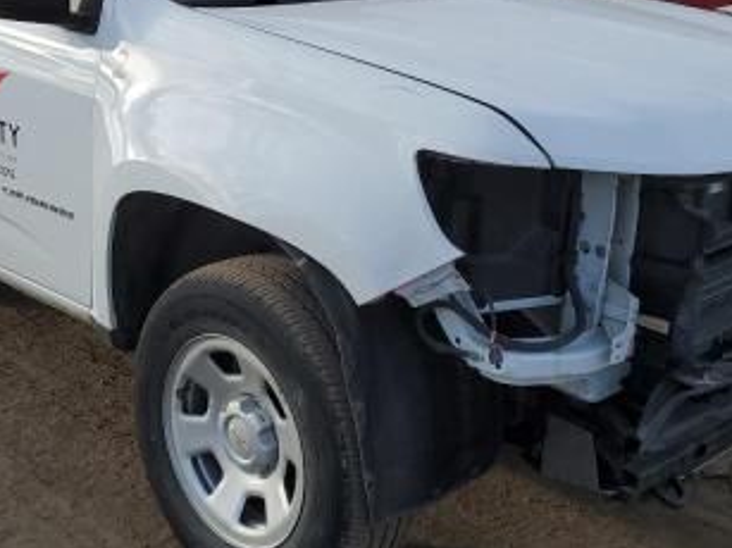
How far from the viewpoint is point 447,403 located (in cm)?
283

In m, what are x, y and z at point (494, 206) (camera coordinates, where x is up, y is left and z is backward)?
(0.14, -0.27, -2.66)

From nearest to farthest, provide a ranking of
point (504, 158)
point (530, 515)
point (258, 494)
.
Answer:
point (504, 158) → point (258, 494) → point (530, 515)

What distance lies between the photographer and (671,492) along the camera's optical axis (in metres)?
2.99

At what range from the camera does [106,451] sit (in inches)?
155

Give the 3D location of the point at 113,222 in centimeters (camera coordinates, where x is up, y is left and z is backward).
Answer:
(13, 66, -328)

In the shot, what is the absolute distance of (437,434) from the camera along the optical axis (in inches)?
111

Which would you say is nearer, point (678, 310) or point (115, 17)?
point (678, 310)

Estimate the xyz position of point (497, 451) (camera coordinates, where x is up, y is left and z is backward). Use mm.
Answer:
(-404, -298, -2967)

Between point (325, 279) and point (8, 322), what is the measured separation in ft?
8.24

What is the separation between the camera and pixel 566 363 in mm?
2585

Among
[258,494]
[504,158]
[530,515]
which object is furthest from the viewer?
[530,515]

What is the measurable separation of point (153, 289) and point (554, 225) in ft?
4.16

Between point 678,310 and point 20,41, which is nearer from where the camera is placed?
point 678,310

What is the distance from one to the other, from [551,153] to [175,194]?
3.22 ft

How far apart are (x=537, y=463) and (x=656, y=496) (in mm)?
283

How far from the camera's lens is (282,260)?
2930 millimetres

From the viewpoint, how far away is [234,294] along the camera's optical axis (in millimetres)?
2896

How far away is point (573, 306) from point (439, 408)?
0.38 metres

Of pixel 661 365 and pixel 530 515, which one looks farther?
pixel 530 515

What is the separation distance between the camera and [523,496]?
3.81 metres

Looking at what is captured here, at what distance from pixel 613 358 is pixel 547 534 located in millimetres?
1125

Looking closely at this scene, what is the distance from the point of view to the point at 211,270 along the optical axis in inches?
118
